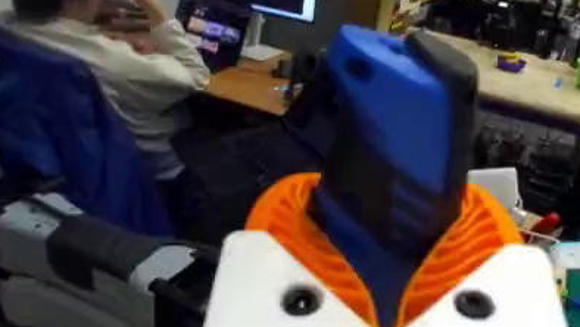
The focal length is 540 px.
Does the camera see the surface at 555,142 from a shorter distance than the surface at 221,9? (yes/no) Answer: No
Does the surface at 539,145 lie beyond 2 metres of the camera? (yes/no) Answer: Yes
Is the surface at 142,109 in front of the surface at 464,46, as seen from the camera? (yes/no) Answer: Yes
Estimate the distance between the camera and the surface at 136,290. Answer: About 0.44 metres
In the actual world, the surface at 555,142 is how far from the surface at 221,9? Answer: About 2.20 metres
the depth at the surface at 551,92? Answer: About 2.24 metres
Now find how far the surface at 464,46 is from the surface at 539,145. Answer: About 0.78 metres
